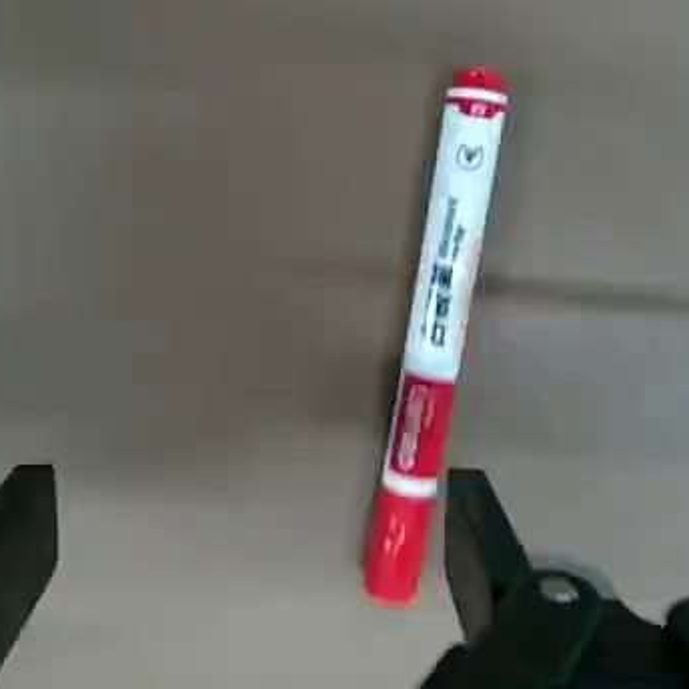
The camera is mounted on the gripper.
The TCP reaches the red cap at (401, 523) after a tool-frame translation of 1.4 in right, 1.2 in down and 1.8 in forward.
